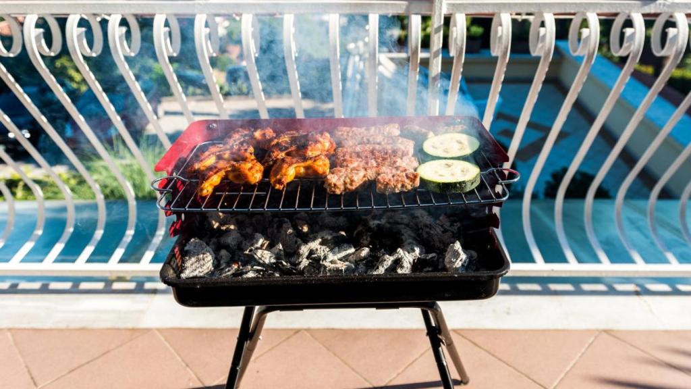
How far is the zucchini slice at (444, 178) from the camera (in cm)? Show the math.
Endpoints: (416, 171), (481, 171)
Physical size ≈ 7.7 cm
Size in pixels = 481 − 416 = 65 px
Focal length ≈ 550 px
Distance from the camera = focal length × physical size ÷ size in pixels = 550 × 7.7 ÷ 65 = 65.2 cm
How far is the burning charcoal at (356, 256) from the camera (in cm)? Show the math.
Endpoints: (346, 260), (369, 249)
Physical size ≈ 3.3 cm
Size in pixels = √((369 − 346)² + (260 − 249)²) = 25 px
Distance from the camera = focal length × physical size ÷ size in pixels = 550 × 3.3 ÷ 25 = 72.6 cm
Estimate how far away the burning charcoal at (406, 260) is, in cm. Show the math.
Endpoints: (402, 248), (402, 273)
Physical size ≈ 3.0 cm
Size in pixels = 273 − 248 = 25 px
Distance from the camera = focal length × physical size ÷ size in pixels = 550 × 3.0 ÷ 25 = 66.0 cm
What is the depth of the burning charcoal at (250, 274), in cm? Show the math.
Endpoints: (241, 275), (261, 275)
Physical size ≈ 2.3 cm
Size in pixels = 261 − 241 = 20 px
Distance from the camera = focal length × physical size ÷ size in pixels = 550 × 2.3 ÷ 20 = 63.2 cm
